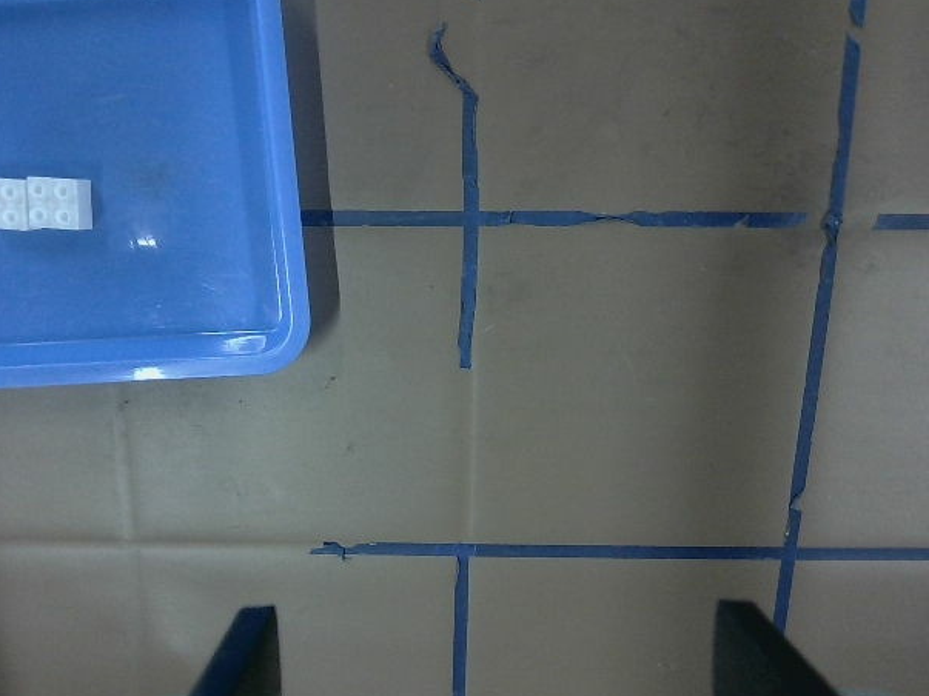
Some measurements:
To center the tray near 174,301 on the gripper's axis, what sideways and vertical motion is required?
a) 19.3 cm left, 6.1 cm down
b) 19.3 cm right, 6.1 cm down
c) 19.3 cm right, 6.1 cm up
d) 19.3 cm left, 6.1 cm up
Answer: d
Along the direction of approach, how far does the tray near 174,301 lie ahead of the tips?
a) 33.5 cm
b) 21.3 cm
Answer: a
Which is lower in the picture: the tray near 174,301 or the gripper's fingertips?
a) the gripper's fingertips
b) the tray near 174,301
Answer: a
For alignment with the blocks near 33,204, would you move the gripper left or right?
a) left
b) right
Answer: a
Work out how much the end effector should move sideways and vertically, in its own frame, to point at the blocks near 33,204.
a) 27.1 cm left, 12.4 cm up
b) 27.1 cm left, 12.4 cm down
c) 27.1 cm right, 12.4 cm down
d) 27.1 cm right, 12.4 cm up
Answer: a
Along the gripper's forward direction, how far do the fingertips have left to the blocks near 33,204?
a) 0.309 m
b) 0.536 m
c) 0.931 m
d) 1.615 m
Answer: a
